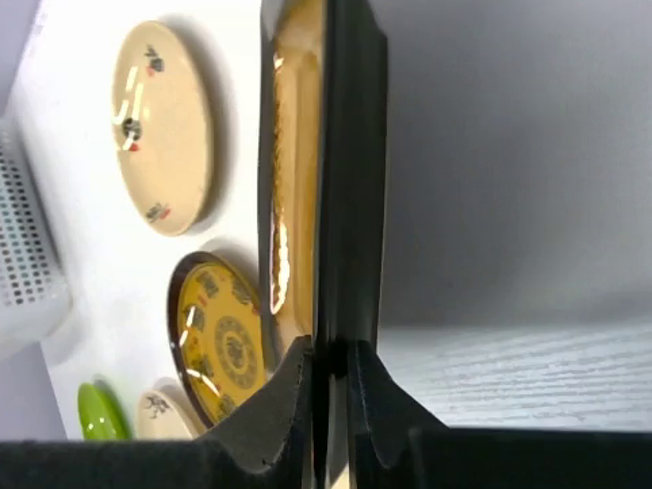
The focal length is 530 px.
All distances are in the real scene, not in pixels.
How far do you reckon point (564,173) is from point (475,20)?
2.8 inches

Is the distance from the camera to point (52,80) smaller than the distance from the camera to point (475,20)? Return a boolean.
false

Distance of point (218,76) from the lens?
13.8 inches

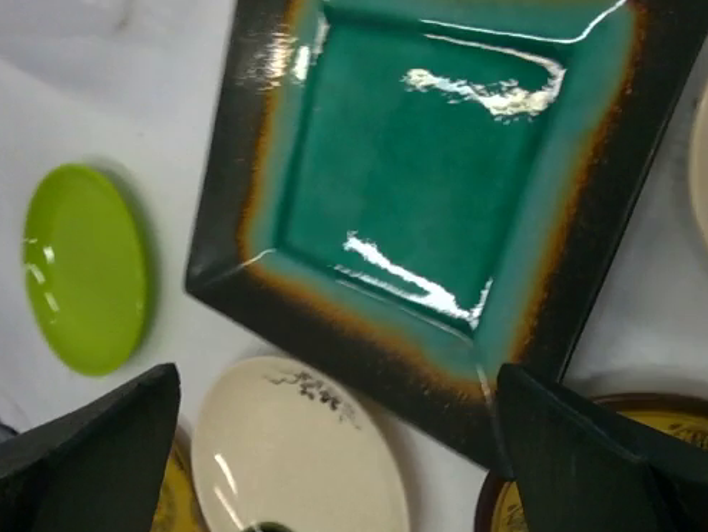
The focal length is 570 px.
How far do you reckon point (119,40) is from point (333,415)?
10.9 inches

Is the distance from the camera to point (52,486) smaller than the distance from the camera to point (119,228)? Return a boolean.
true

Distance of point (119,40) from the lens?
14.6 inches

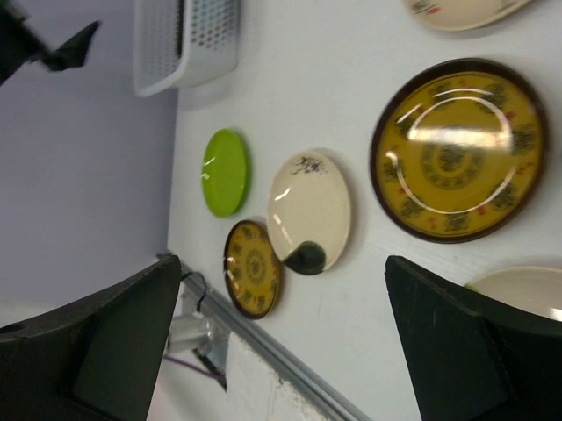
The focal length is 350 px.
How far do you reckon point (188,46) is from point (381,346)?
18.1 inches

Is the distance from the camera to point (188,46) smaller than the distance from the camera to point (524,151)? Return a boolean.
false

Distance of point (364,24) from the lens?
14.5 inches

